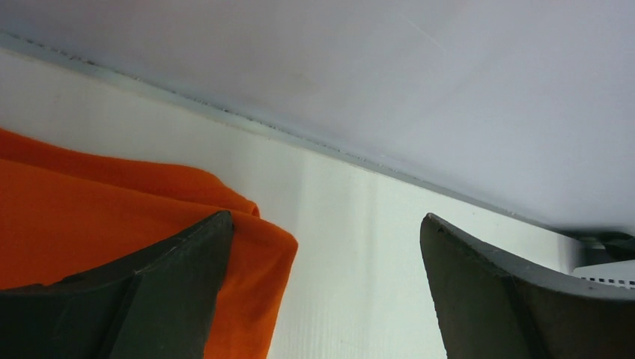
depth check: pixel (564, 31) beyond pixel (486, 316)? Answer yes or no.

yes

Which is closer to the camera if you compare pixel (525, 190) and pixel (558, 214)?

pixel (525, 190)

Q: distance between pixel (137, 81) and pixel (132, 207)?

roughly 0.071 meters

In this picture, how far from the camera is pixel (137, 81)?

roughly 0.168 meters

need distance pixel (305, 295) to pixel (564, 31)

roughly 0.197 meters

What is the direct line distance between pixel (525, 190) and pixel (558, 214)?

roughly 0.188 meters

